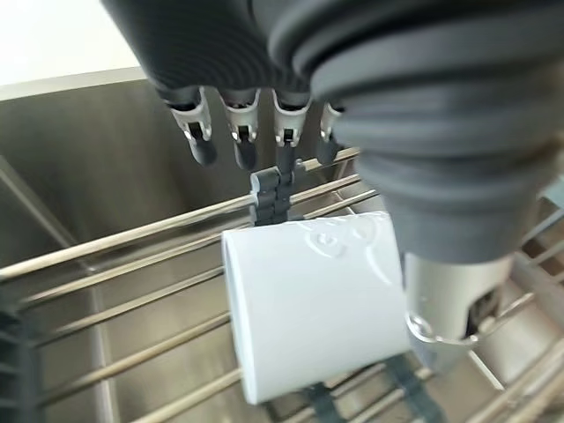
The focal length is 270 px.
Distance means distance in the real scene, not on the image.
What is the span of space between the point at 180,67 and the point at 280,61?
1.50 inches

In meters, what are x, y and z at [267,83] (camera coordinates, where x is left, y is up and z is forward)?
(0.007, 0.048, 0.093)

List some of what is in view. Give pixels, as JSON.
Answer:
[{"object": "cup", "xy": [307, 305]}, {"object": "rack", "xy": [131, 264]}]

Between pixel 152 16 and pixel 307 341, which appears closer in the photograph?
pixel 152 16

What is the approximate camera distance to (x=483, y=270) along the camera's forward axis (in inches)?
2.69

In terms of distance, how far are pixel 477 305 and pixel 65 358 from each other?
0.203 meters

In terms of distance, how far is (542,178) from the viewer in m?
0.053

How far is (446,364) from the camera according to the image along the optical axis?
0.089 m

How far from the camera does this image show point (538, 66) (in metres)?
0.042

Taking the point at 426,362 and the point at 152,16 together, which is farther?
the point at 426,362

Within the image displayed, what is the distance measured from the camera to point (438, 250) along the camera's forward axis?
67mm

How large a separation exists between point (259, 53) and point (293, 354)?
115 mm

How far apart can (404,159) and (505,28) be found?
0.026m

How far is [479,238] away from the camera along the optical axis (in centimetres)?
6.2

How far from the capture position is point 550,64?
1.63 inches

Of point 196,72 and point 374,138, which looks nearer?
point 374,138

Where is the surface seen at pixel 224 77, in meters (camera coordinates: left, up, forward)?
(0.020, 0.047, 0.087)

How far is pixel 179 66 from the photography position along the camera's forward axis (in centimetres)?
8.3
